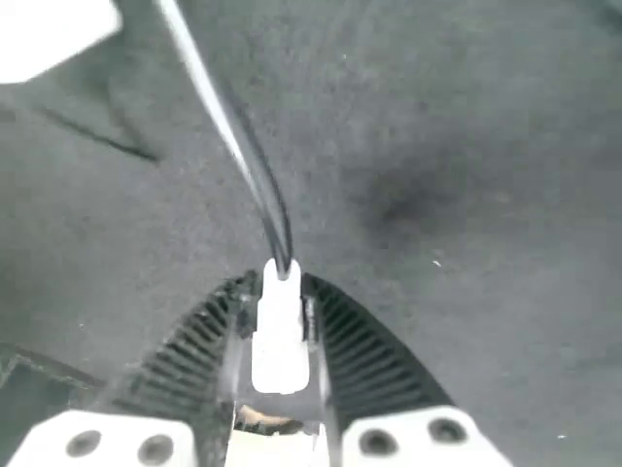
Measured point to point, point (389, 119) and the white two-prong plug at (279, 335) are 7.1 centimeters apart.
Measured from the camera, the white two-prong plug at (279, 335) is 11.9 centimeters away.
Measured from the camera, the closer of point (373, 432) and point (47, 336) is point (373, 432).
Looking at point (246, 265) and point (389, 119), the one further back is point (246, 265).
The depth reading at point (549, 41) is 11.5 centimeters.
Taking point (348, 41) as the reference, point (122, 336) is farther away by 9.8 centimeters.
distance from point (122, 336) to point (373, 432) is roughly 17.3 centimeters
